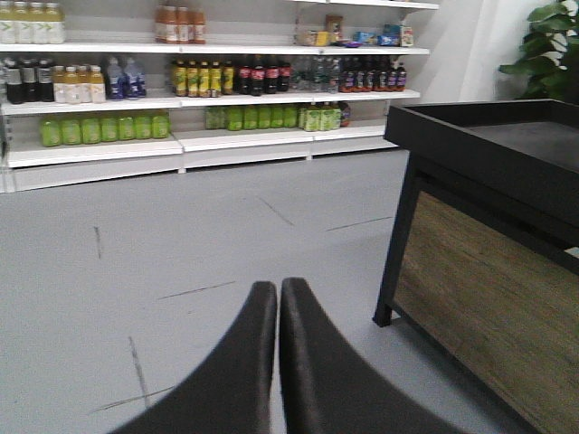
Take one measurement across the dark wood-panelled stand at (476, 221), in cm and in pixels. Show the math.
Physical span ≈ 80.2 cm
Edge pixels: (476, 103), (476, 375)
Span in pixels = 375 - 103 = 272 px
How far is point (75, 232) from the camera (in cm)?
200.1
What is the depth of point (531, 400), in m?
1.063
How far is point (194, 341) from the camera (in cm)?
142.5
